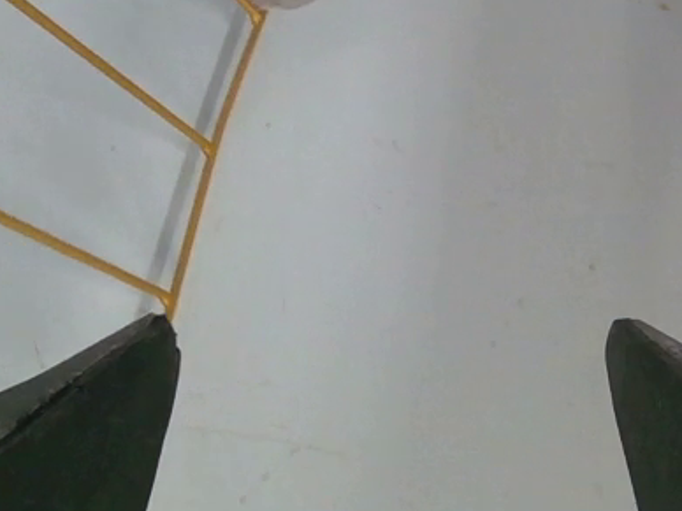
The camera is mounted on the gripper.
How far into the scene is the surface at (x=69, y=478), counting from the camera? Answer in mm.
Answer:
Close to 104mm.
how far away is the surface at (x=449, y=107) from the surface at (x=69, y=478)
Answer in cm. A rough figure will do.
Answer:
Approximately 40cm.
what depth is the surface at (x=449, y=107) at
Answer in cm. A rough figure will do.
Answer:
Roughly 47cm from the viewpoint.
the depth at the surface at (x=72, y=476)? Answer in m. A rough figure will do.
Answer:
0.11m or so.
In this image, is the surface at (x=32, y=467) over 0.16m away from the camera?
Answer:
no
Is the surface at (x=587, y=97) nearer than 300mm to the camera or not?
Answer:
no
